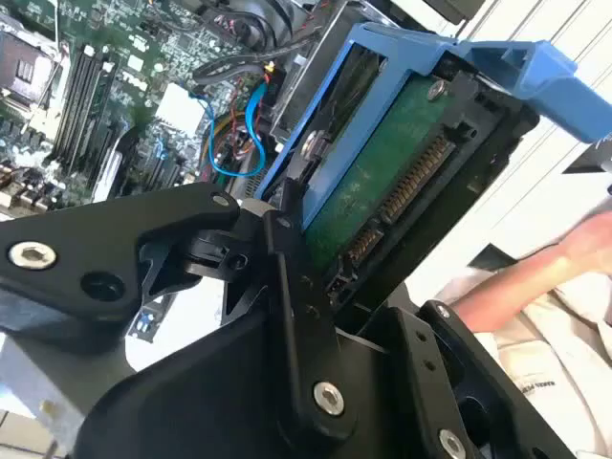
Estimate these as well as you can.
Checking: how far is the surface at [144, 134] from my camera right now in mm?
434mm.
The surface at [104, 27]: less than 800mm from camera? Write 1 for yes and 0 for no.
1
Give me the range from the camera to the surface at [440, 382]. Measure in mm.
85mm.
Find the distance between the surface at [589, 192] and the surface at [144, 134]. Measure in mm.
679mm.
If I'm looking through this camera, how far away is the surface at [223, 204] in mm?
109mm.
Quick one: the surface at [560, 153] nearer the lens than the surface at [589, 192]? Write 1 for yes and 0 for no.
1
